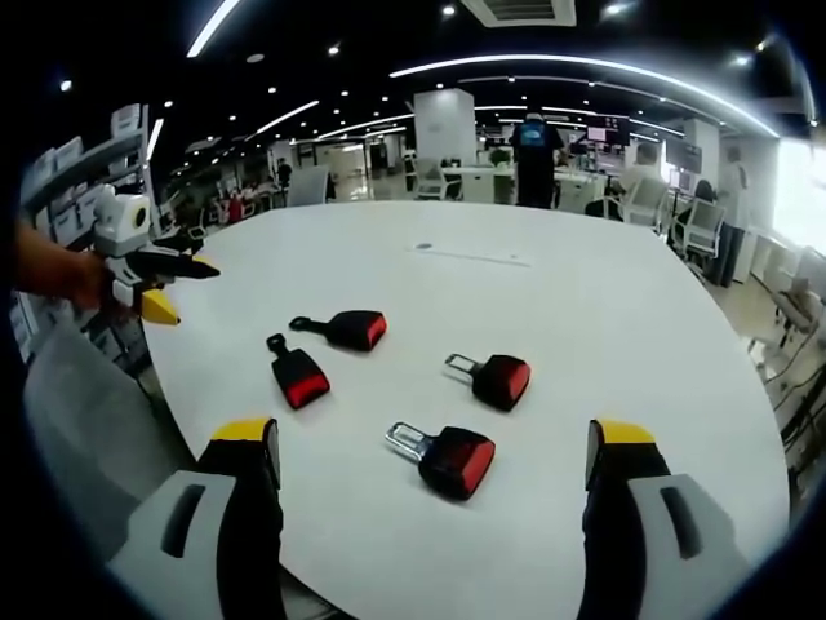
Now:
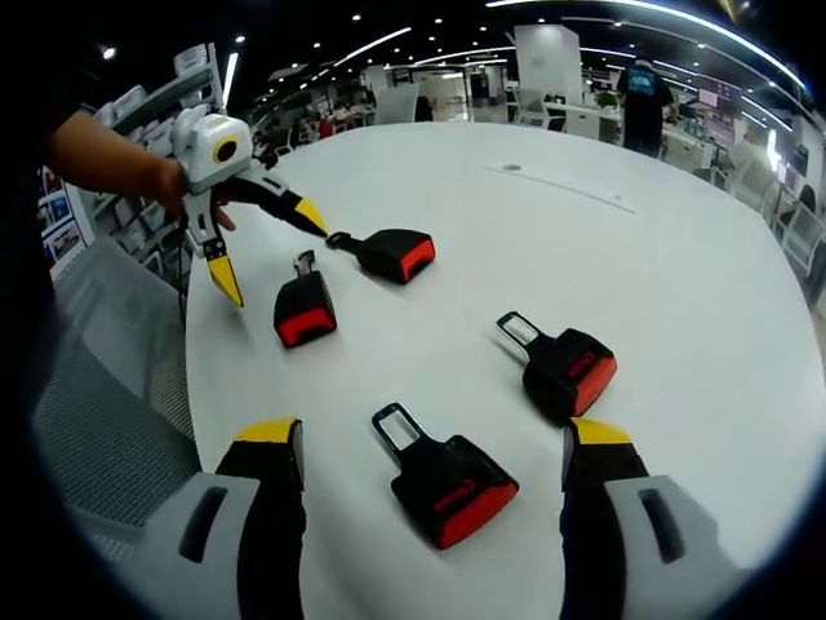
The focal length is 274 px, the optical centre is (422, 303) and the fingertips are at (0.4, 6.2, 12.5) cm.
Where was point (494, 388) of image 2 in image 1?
[456, 400]
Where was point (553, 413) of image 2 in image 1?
[498, 404]
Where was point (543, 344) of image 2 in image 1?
[479, 367]
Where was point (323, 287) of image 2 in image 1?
[311, 359]
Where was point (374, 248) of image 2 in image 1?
[340, 327]
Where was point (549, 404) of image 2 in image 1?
[494, 399]
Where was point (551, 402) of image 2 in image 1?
[495, 397]
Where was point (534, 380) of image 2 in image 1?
[480, 388]
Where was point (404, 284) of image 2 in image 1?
[369, 351]
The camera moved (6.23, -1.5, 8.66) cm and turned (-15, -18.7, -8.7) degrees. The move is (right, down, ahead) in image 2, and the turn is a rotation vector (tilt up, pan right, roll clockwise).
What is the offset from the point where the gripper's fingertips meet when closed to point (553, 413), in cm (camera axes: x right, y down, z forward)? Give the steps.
Match in image 1: (498, 404)
Lens distortion: large, but it mostly cancels out here
Without the rotation = (498, 404) rotated by (15, 18.7, 8.7) degrees = (585, 354)
Parallax in y = 354 − 413 = -59 px
Pixels from centre = 354 − 303 = 51 px
Depth = (focal length × move down − pixels from centre × move ahead) / parallax = (274 × (-1.5) − 51 × 8.66) / (-59) = (-411 − 441.66) / (-59) = -852.66 / (-59) = 14.5 cm
Right of the camera ≈ 8.1 cm
Down from the camera ≈ 6.8 cm
Offset = (right, down, depth) − fingertips = (8.1, 6.8, 14.5) − (0.4, 6.2, 12.5) = (7.7, 0.6, 2.0) cm
Between the fingers? no
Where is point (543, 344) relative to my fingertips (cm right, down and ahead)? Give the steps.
Match in image 1: (479, 367)
Lens distortion: too large to triangulate
Depth by eye ≈ 16.5 cm
Right of the camera ≈ 8.0 cm
Down from the camera ≈ 2.7 cm
Offset = (right, down, depth) − fingertips = (8.0, 2.7, 16.5) − (0.4, 6.2, 12.5) = (7.6, -3.5, 4.0) cm
Between the fingers? no
